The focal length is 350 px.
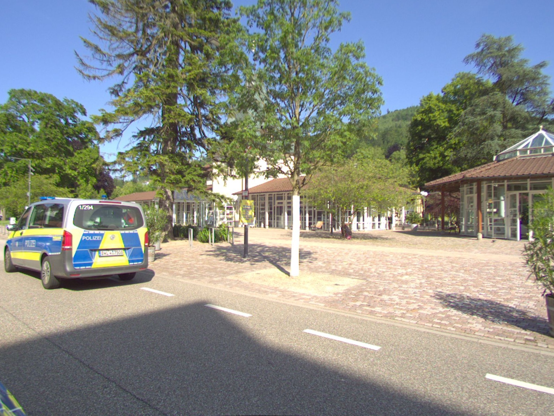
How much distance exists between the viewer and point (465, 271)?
30.0ft

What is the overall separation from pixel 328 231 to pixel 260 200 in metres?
10.1

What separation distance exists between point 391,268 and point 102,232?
742cm

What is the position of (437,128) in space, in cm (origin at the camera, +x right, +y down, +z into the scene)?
(2360, -1138, 5226)

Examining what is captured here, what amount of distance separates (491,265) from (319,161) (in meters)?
6.07

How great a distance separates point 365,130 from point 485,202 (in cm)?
1554

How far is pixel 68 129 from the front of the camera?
52574mm

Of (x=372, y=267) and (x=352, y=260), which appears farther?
(x=352, y=260)

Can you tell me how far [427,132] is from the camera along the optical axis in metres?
54.6

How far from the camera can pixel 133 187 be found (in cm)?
2042

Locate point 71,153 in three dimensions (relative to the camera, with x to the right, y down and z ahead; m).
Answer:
(-32.76, -8.38, 53.54)

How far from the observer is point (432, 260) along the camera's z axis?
1104cm

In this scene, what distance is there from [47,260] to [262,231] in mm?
21277

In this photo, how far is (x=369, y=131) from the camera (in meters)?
8.17

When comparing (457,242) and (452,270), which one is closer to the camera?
(452,270)

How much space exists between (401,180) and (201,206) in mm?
21269

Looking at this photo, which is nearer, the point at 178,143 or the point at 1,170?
the point at 178,143

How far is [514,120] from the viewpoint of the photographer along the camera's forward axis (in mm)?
39905

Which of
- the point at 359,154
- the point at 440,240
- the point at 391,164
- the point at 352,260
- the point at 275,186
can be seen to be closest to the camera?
the point at 359,154

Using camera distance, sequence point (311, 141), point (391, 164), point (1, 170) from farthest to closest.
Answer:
point (1, 170) → point (391, 164) → point (311, 141)

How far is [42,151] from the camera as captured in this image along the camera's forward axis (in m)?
46.6

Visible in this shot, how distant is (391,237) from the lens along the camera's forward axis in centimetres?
2255

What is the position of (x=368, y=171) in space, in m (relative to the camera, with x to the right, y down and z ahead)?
(4.79, -1.84, 18.37)
